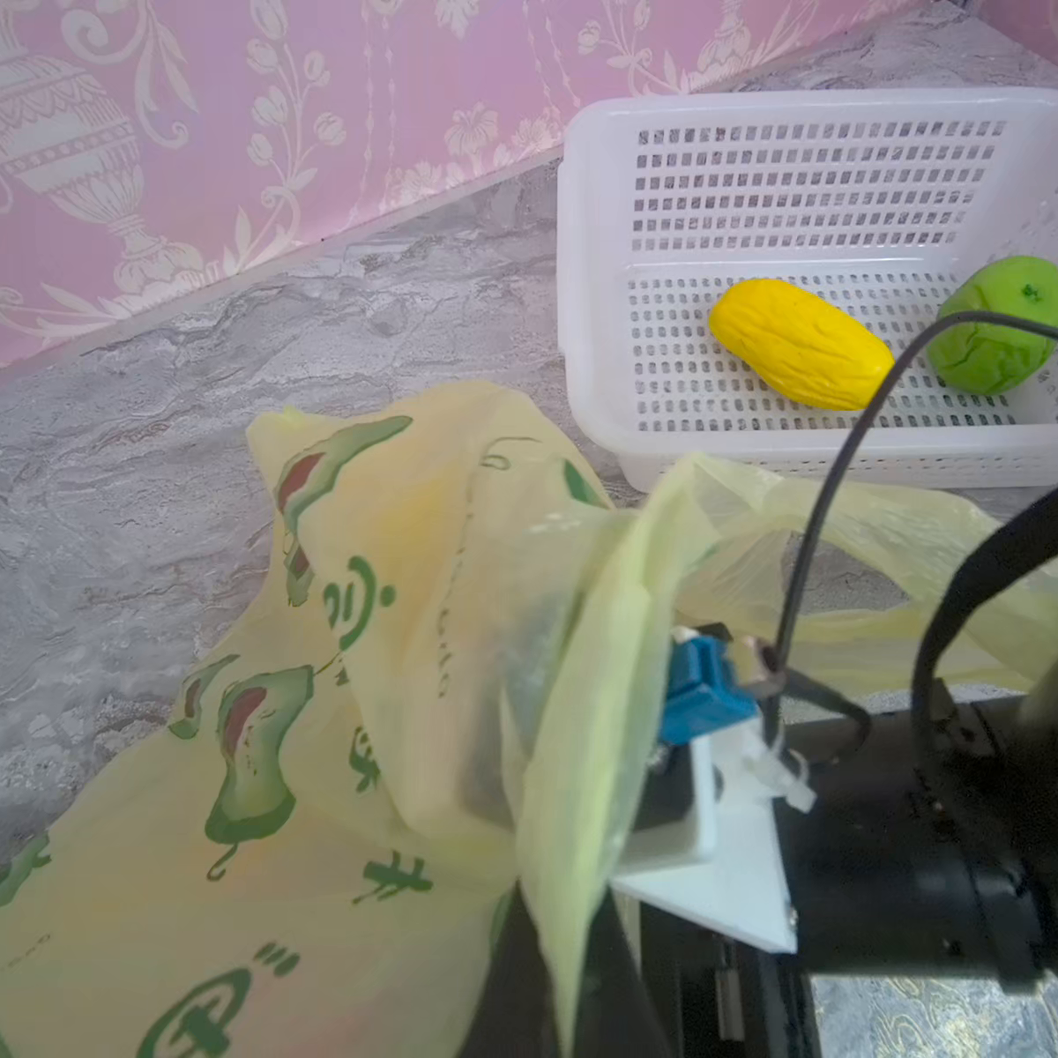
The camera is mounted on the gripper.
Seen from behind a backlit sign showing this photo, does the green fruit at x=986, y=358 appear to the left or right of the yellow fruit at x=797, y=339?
Left
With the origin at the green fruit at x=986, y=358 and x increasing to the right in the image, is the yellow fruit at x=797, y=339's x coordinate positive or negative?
Negative
